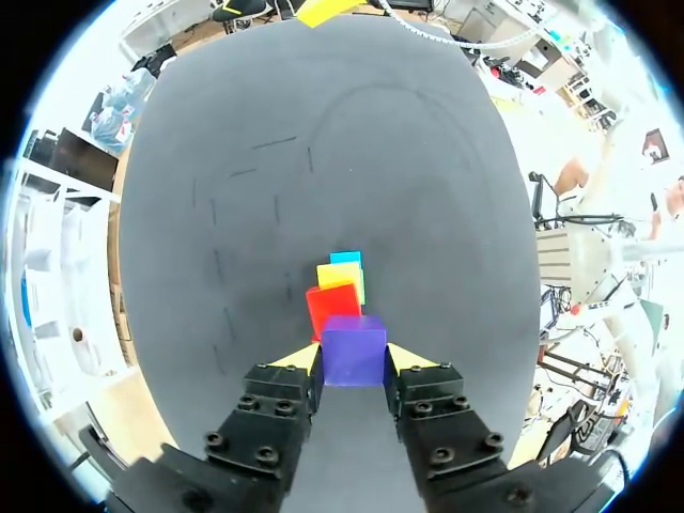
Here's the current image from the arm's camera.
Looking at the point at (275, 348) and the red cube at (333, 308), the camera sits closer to the red cube at (333, 308).
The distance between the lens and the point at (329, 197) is 25.1 centimeters.
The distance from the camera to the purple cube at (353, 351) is 9.2 centimeters.
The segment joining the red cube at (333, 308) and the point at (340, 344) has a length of 3.8 centimeters.
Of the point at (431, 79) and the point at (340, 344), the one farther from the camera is the point at (431, 79).
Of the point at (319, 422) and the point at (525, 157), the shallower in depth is the point at (319, 422).
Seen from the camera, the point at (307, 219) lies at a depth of 24.8 centimeters.
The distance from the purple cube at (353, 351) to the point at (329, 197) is 19.6 centimeters.
